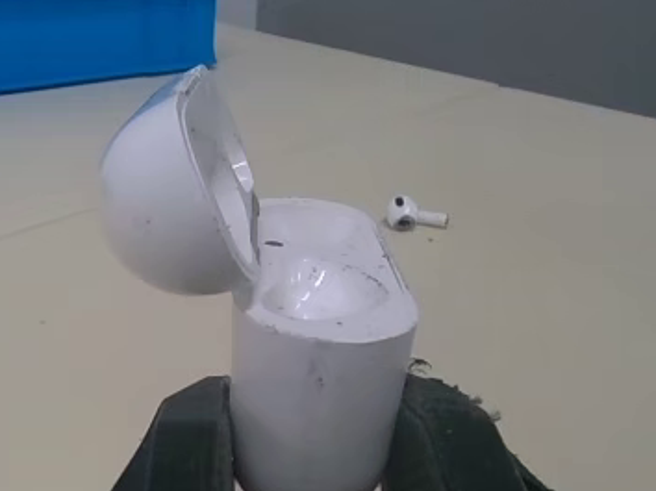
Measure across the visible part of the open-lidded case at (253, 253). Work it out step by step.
True size ≈ 5.1 cm
Opposite edges: (163, 87), (377, 481)
Apparent size = √((377 − 163)² + (481 − 87)²) = 448 px
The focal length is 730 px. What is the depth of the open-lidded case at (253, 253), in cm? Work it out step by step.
Distance = focal length × true size / apparent size = 730 × 5.1 / 448 = 8.3 cm
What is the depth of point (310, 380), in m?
0.076
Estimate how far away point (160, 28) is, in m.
0.607
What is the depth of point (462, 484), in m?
0.069
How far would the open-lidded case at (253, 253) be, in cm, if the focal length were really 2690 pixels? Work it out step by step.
Distance = focal length × true size / apparent size = 2690 × 5.1 / 448 = 30.6 cm
